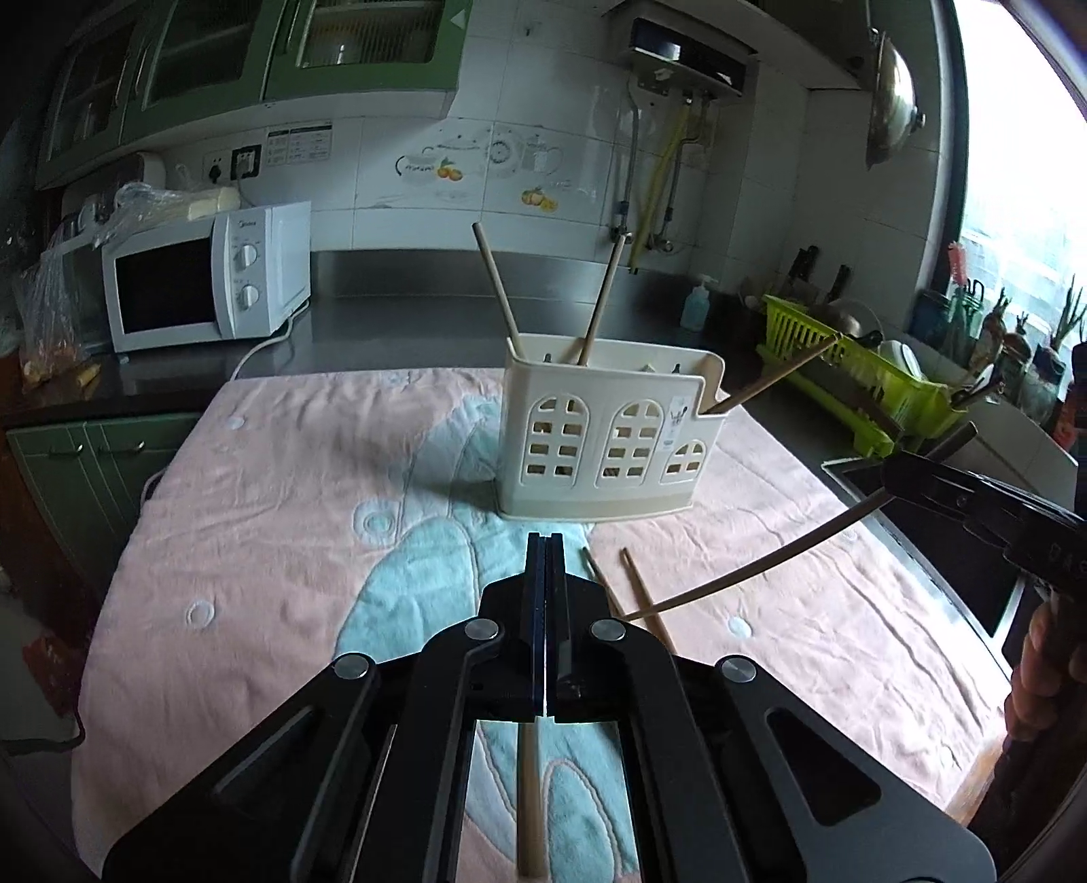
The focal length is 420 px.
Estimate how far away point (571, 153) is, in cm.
91.8
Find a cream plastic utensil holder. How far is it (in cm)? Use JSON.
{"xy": [609, 439], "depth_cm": 32.1}
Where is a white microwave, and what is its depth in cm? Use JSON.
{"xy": [228, 274], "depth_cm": 53.4}
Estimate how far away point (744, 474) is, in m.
0.46
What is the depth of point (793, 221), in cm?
98.5
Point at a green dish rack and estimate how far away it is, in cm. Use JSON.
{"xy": [888, 381], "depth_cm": 54.4}
